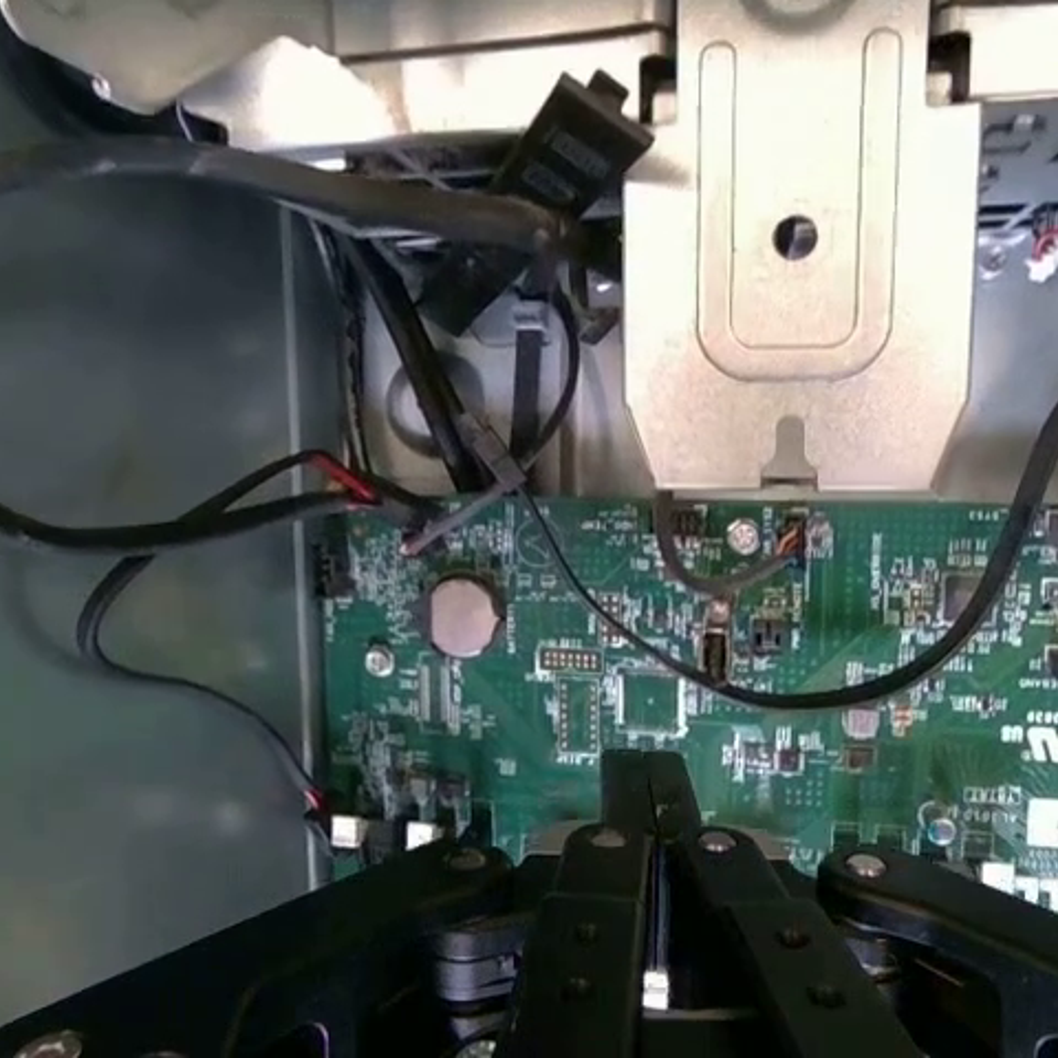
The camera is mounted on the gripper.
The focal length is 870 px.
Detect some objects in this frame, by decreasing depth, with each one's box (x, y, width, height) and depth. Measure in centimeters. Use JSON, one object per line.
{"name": "black cable", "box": [322, 229, 51, 245], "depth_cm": 23.7}
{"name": "black cable", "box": [509, 326, 35, 126], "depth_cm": 23.6}
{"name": "black cable", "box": [342, 240, 145, 254], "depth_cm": 22.7}
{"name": "white connector", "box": [328, 816, 38, 35], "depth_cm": 22.2}
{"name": "black cable", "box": [652, 492, 142, 103], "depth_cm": 21.1}
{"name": "black cable", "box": [75, 452, 256, 346], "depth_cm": 15.1}
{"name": "metal bracket", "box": [626, 0, 353, 492], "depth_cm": 12.4}

